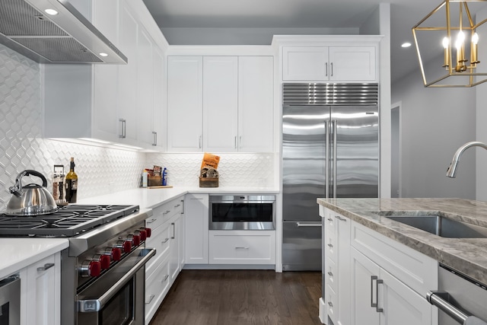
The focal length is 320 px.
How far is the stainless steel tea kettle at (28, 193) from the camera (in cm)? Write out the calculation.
Edge pixels: (6, 206), (57, 206)
Real size ~ 24.6 cm
Apparent size = 57 - 6 = 51 px
Depth = focal length * real size / apparent size = 320 * 24.6 / 51 = 154.4 cm
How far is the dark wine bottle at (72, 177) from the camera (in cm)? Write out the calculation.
Edge pixels: (71, 157), (71, 203)
Real size ~ 31.4 cm
Apparent size = 203 - 157 = 46 px
Depth = focal length * real size / apparent size = 320 * 31.4 / 46 = 218.4 cm
